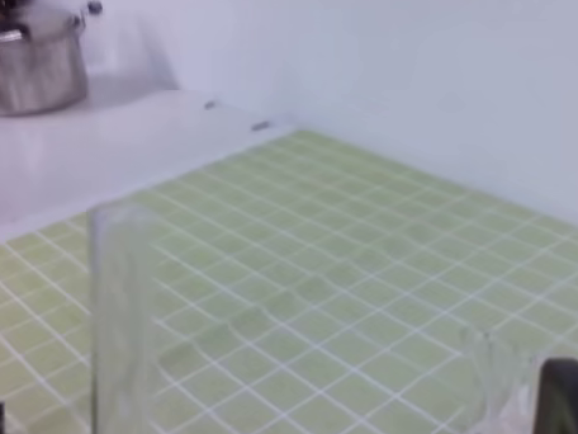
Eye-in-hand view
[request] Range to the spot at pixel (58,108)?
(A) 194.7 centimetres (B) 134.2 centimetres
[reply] B
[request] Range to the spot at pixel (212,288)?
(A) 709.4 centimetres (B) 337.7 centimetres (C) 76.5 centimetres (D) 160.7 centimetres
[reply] C
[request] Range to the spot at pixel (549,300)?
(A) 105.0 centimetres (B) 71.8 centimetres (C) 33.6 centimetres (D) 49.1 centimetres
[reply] B
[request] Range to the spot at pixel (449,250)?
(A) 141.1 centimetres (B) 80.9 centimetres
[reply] B
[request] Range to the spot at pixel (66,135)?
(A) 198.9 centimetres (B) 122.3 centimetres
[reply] B
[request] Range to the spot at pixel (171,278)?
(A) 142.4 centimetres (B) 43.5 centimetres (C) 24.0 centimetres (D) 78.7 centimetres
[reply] D
